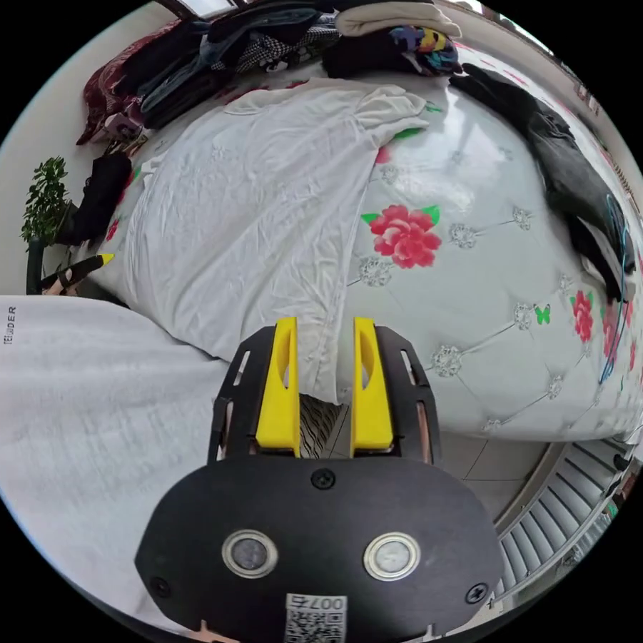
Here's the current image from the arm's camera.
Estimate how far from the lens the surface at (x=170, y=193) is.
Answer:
29.6cm
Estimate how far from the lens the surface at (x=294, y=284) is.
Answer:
22.4cm
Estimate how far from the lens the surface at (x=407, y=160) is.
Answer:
21.2cm
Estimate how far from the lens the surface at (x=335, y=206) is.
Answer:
22.6cm
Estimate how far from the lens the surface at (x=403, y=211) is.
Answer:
21.0cm
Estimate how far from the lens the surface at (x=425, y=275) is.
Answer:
20.1cm
